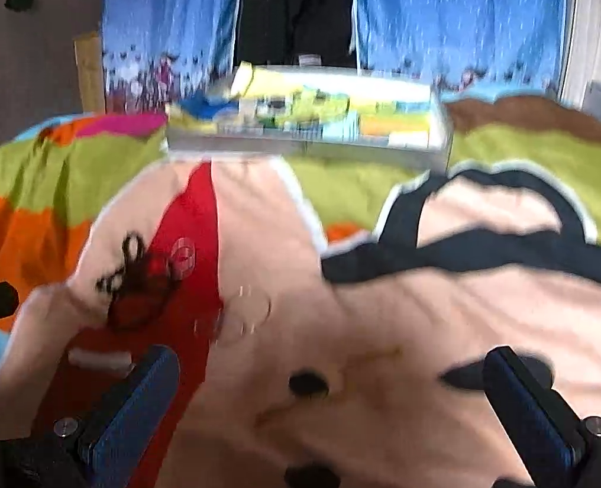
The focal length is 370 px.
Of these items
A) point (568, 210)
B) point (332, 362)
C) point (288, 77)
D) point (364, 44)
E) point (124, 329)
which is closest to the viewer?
point (332, 362)

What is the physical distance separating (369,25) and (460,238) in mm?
892

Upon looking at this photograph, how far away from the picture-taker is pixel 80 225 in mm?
406

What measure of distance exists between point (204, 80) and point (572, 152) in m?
1.123

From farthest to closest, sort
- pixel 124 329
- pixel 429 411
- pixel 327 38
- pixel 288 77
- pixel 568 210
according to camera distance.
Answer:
pixel 327 38 > pixel 288 77 > pixel 568 210 > pixel 124 329 > pixel 429 411

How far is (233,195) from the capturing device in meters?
0.398

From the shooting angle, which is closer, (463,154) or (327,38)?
(463,154)

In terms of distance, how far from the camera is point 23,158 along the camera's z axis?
538 mm

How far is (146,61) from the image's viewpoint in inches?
46.63

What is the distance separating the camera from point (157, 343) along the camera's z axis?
29.0 cm

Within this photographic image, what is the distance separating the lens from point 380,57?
0.982m

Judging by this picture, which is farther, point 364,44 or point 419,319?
point 364,44

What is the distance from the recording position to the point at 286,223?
0.366 metres

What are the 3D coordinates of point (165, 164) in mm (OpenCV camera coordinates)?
(-174, -101, 438)

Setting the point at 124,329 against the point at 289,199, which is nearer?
the point at 124,329

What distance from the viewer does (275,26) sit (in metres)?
1.027

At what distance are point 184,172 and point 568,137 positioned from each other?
0.543 metres

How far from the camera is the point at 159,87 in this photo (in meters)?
1.226

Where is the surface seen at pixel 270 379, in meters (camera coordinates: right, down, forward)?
(-0.023, 0.097, 0.249)

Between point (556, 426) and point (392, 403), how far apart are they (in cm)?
18.4

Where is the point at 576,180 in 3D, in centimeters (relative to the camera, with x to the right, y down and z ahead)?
(34.3, -8.1, 35.4)

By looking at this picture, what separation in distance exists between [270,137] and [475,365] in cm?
31.1

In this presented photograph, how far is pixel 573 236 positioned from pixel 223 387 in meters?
0.363
